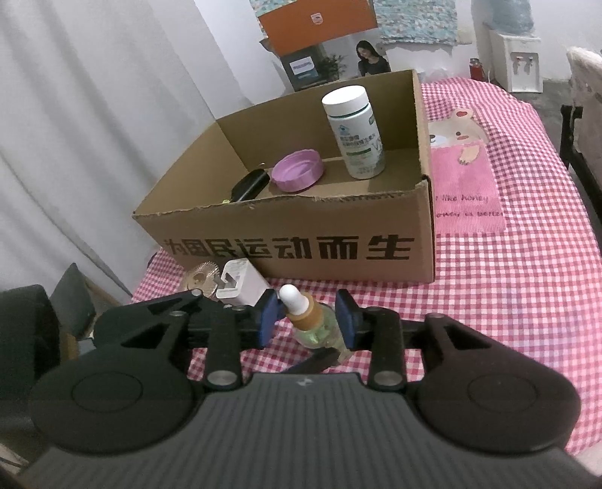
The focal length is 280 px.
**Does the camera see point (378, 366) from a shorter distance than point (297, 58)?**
Yes.

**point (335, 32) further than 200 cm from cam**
No.

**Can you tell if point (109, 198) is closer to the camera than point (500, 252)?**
No.

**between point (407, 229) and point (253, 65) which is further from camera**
point (253, 65)

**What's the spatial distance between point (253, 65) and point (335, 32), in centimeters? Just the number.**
70.8

